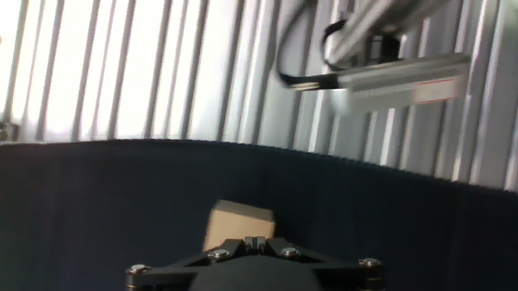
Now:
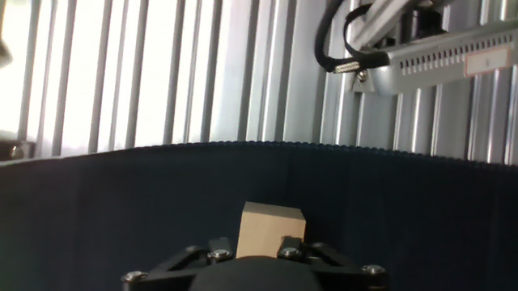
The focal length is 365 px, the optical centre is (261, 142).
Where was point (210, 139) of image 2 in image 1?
[189, 136]
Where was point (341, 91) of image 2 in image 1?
[319, 101]
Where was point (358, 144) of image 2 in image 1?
[331, 151]
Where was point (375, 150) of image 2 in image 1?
[346, 161]
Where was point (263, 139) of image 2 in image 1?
[241, 140]
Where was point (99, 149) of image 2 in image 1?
[81, 138]
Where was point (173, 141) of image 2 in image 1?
[153, 135]
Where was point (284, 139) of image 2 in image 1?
[260, 141]
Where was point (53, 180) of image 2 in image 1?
[34, 164]
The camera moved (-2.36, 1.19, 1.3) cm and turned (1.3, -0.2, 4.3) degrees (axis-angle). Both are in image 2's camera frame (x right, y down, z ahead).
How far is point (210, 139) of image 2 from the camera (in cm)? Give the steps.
Same point in image 1: (189, 136)
Lens distortion: small
Without the rotation = (189, 136) rotated by (-1.3, 0.2, -4.3) degrees = (190, 150)
Disparity in x = 190 − 210 = -20 px
Pixels from centre = 190 − 261 = -71 px
Depth = (focal length × move right − pixels from centre × move ahead) ÷ disparity = (365 × (-2.36) − (-71) × 1.3) ÷ (-20) = (-861.4 − (-92.3)) ÷ (-20) = -769.1 ÷ (-20) = 38.5 cm
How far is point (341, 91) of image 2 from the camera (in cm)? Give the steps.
Same point in image 1: (319, 101)
Lens distortion: small
Without the rotation = (319, 101) rotated by (-1.3, 0.2, -4.3) degrees = (317, 105)
Disparity in x = 317 − 341 = -24 px
Pixels from centre = 317 − 261 = 56 px
Depth = (focal length × move right − pixels from centre × move ahead) ÷ disparity = (365 × (-2.36) − 56 × 1.3) ÷ (-24) = (-861.4 − 72.8) ÷ (-24) = -934.2 ÷ (-24) = 38.9 cm
